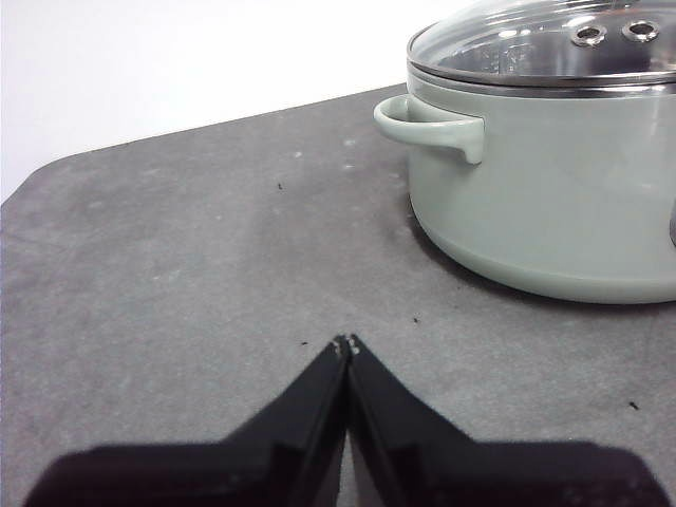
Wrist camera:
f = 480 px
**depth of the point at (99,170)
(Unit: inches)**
25.4 in

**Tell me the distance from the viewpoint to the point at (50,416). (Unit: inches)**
11.4 in

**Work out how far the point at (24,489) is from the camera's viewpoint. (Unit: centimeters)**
25.1 cm

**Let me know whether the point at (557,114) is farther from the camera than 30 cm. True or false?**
False

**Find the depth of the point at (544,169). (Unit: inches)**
9.3 in

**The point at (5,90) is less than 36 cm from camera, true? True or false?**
False

